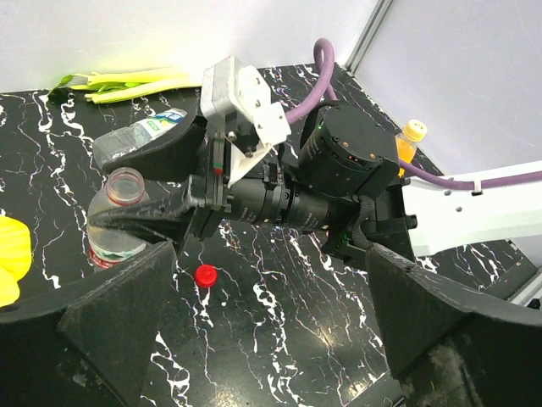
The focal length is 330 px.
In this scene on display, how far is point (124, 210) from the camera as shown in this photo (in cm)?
26.5

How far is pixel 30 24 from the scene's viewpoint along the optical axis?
52.0 centimetres

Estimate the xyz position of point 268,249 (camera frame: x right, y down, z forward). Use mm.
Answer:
(-7, 71, 546)

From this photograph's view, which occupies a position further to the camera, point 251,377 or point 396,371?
point 251,377

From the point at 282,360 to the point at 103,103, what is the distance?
0.558m

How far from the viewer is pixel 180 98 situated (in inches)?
27.42

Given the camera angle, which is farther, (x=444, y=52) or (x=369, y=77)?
(x=369, y=77)

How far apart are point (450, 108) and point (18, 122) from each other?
918 millimetres

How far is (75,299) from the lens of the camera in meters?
0.078

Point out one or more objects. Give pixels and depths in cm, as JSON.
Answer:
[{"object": "red-labelled bottle", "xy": [111, 234], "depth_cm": 30.5}, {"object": "table", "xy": [271, 348], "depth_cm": 45.7}, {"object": "blue-green-labelled bottle", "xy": [140, 136], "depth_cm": 52.9}, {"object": "red cap", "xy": [204, 275], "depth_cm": 48.1}]

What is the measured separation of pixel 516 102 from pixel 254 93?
0.749m

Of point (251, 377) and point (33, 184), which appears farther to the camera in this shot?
point (33, 184)

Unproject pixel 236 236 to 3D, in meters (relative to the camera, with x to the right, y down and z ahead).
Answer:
(-0.058, 0.048, 0.543)

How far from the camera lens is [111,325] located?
0.090 meters

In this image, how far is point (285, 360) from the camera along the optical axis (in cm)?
45.3

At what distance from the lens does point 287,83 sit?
0.840m

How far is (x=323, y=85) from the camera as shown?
20.2 cm

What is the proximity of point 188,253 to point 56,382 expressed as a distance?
440mm
